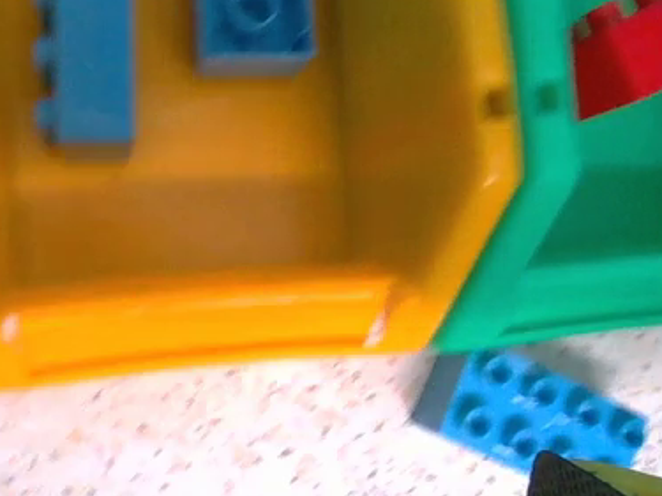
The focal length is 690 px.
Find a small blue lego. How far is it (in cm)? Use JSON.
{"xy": [491, 401], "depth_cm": 20.1}
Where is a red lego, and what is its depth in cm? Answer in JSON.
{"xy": [629, 57], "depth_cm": 16.0}
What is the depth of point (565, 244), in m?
0.224
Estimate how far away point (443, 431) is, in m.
0.198
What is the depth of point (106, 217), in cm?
20.0
